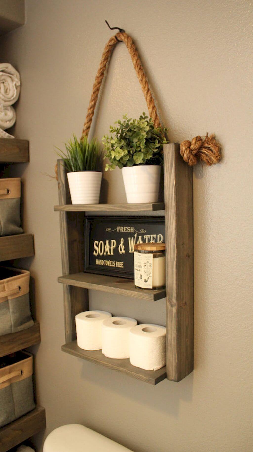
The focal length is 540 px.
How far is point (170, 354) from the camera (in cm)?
119.4
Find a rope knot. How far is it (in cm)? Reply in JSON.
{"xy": [201, 150], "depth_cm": 117.0}
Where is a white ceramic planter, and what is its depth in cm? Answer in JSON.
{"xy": [142, 183], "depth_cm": 119.8}
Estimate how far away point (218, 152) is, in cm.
115.8
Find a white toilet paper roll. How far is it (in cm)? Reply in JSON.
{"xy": [147, 346], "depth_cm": 121.9}
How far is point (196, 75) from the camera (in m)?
1.197
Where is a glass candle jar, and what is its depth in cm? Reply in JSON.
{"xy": [149, 266], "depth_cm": 119.3}
